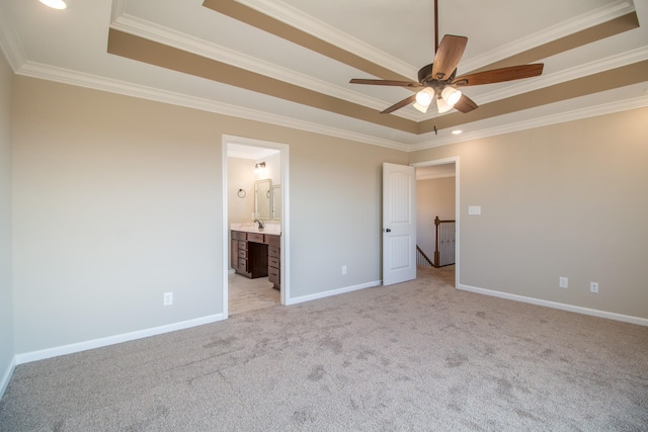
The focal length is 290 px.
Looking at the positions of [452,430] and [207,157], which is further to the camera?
[207,157]

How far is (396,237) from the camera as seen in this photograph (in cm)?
493

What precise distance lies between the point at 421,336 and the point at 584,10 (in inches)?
118

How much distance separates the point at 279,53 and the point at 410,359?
285 cm

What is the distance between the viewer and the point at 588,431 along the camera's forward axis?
160 cm

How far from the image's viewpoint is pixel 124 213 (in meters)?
2.74

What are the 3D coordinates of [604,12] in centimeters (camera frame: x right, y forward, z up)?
(215, 224, 155)

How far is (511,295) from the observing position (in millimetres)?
4059

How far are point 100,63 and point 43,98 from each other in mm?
589

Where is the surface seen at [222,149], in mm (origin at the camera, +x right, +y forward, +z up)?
(-1144, 3293, 751)

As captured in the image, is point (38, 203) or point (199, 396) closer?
point (199, 396)

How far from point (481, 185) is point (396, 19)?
2912mm

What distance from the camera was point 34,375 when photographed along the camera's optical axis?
215 centimetres

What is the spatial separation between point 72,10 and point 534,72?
2.90 meters

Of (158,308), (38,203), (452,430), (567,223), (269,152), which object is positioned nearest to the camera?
(452,430)

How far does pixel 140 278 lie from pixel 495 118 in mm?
4506

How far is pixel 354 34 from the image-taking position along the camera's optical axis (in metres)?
2.58

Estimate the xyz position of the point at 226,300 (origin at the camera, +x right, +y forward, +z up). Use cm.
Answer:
(-111, 333, -97)

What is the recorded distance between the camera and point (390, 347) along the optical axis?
2596mm

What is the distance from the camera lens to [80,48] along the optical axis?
7.02ft

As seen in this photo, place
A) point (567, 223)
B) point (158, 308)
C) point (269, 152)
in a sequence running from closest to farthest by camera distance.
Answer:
point (158, 308) → point (567, 223) → point (269, 152)

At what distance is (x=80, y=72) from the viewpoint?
2488mm

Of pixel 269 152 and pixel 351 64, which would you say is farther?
pixel 269 152
